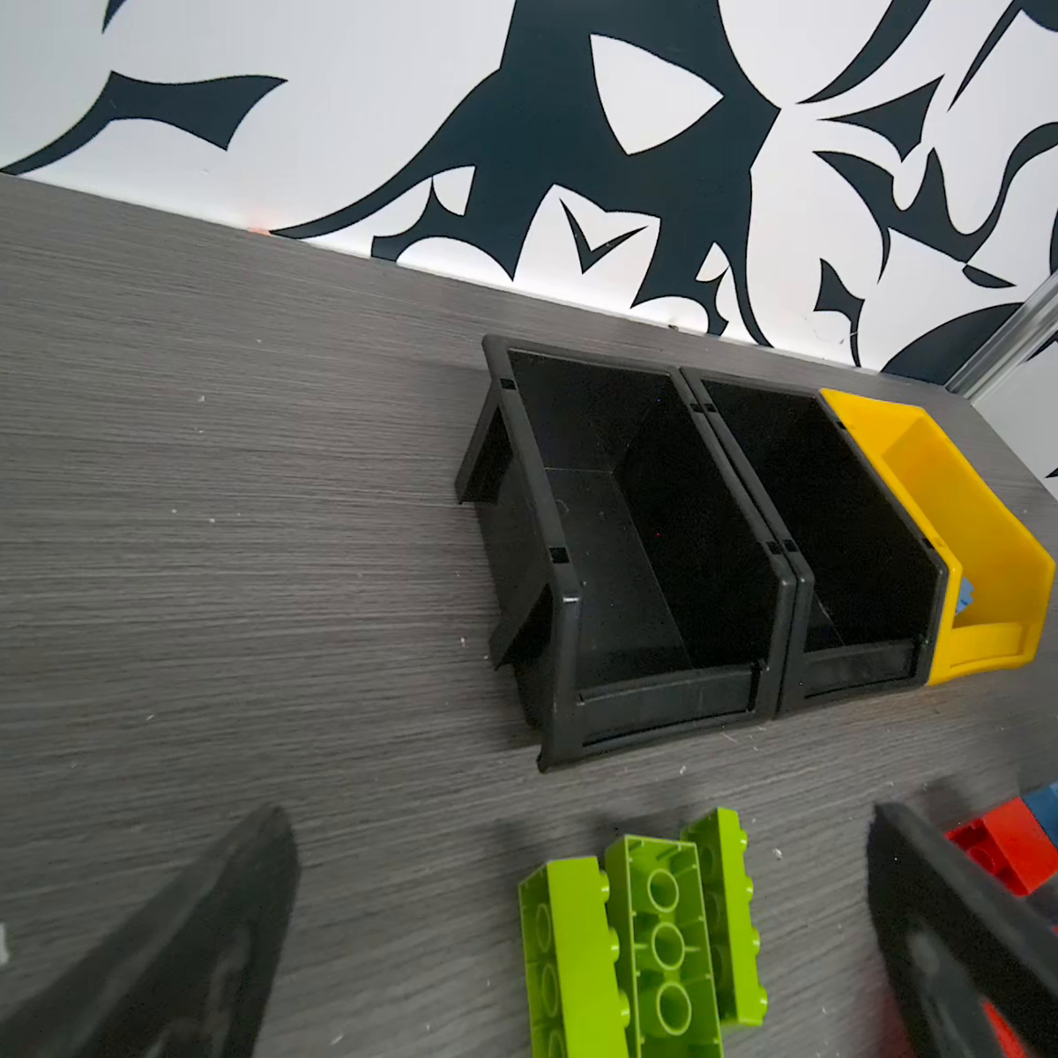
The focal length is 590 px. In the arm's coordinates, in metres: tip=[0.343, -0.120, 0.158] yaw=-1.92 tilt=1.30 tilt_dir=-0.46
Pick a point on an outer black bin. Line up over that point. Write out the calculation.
Outer black bin: pixel (644, 578)
Going straight down, the gripper lands at: (398, 1004)
Error right in the picture ≈ 0.100 m
Error up in the picture ≈ 0.187 m
Picture right, in the arm's axes = (cos(yaw), sin(yaw)) = (cos(-1.92), sin(-1.92)) = (-0.342, -0.940)
Picture up, in the arm's axes = (-sin(yaw), cos(yaw)) = (0.940, -0.342)
Move = error right × picture right + error up × picture up = 0.100 × (-0.342, -0.940) + 0.187 × (0.940, -0.342) = (0.142, -0.158) m
Target = tip + move = (0.343, -0.120) + (0.142, -0.158) = (0.485, -0.278) m
Distance to move = √(0.142² + (-0.158)²) = 0.212 m
Lined up to begin with (within 0.02 m)? 0.212 ≥ 0.02, so no
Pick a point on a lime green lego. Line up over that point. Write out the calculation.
Lime green lego: pixel (579, 1008)
Going straight down, the gripper lands at: (398, 1004)
Error right in the picture ≈ 0.048 m
Error up in the picture ≈ -0.003 m
Picture right, in the arm's axes = (cos(yaw), sin(yaw)) = (cos(-1.92), sin(-1.92)) = (-0.342, -0.940)
Picture up, in the arm's axes = (-sin(yaw), cos(yaw)) = (0.940, -0.342)
Move = error right × picture right + error up × picture up = 0.048 × (-0.342, -0.940) + (-0.003) × (0.940, -0.342) = (-0.019, -0.044) m
Target = tip + move = (0.343, -0.120) + (-0.019, -0.044) = (0.324, -0.164) m
Distance to move = √((-0.019)² + (-0.044)²) = 0.048 m
Lined up to begin with (within 0.02 m)? 0.048 ≥ 0.02, so no
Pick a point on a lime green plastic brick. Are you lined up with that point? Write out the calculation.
Lime green plastic brick: pixel (655, 909)
Going straight down, the gripper lands at: (398, 1004)
Error right in the picture ≈ 0.081 m
Error up in the picture ≈ 0.026 m
Picture right, in the arm's axes = (cos(yaw), sin(yaw)) = (cos(-1.92), sin(-1.92)) = (-0.342, -0.940)
Picture up, in the arm's axes = (-sin(yaw), cos(yaw)) = (0.940, -0.342)
Move = error right × picture right + error up × picture up = 0.081 × (-0.342, -0.940) + 0.026 × (0.940, -0.342) = (-0.003, -0.085) m
Target = tip + move = (0.343, -0.120) + (-0.003, -0.085) = (0.340, -0.205) m
Distance to move = √((-0.003)² + (-0.085)²) = 0.085 m
Lined up (within 0.02 m)? 0.085 ≥ 0.02, so no
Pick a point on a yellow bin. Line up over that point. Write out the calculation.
Yellow bin: pixel (990, 553)
Going straight down, the gripper lands at: (398, 1004)
Error right in the picture ≈ 0.340 m
Error up in the picture ≈ 0.240 m
Picture right, in the arm's axes = (cos(yaw), sin(yaw)) = (cos(-1.92), sin(-1.92)) = (-0.342, -0.940)
Picture up, in the arm's axes = (-sin(yaw), cos(yaw)) = (0.940, -0.342)
Move = error right × picture right + error up × picture up = 0.340 × (-0.342, -0.940) + 0.240 × (0.940, -0.342) = (0.109, -0.402) m
Target = tip + move = (0.343, -0.120) + (0.109, -0.402) = (0.452, -0.522) m
Distance to move = √(0.109² + (-0.402)²) = 0.417 m
Lined up to begin with (within 0.02 m)? 0.417 ≥ 0.02, so no
